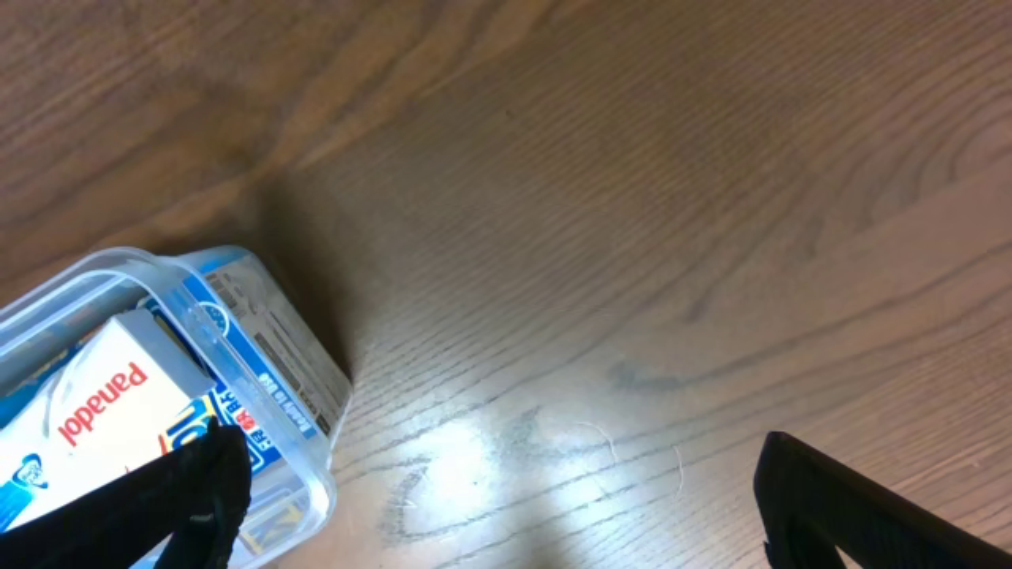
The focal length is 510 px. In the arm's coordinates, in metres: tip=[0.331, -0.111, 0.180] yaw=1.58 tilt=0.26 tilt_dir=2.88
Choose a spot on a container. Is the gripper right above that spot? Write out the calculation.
Container: pixel (215, 299)
Going straight down, the gripper lands at: (478, 282)
Offset right in the image ≈ -0.107 m
Offset up in the image ≈ 0.008 m (measured in the arm's xy plane; from this camera angle, the point appears below the landing spot)
Image right, in the arm's axes = (cos(yaw), sin(yaw)) = (cos(1.58), sin(1.58)) = (-0.009, 1.000)
Image up, in the arm's axes = (-sin(yaw), cos(yaw)) = (-1.000, -0.009)
Move = offset right · image right + offset up · image up = -0.107 · (-0.009, 1.000) + 0.008 · (-1.000, -0.009) = (-0.007, -0.107) m
Goal = tip + move = (0.331, -0.111) + (-0.007, -0.107) = (0.324, -0.218) m
Length of the move = √((-0.007)² + (-0.107)²) = 0.107 m
Lined up (within 0.02 m)? 0.107 ≥ 0.02, so no
